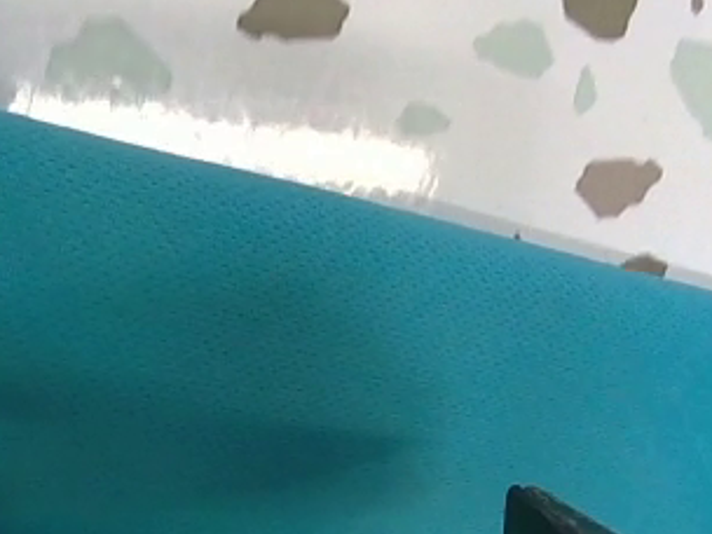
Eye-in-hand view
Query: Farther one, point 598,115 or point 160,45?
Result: Point 598,115.
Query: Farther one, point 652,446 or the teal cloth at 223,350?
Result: Point 652,446.
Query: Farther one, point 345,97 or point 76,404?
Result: Point 345,97.
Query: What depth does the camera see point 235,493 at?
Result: 0.153 m.
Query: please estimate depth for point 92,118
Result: 0.146 m.
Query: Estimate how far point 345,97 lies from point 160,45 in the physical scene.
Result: 0.034 m.
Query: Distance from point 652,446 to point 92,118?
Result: 0.129 m.
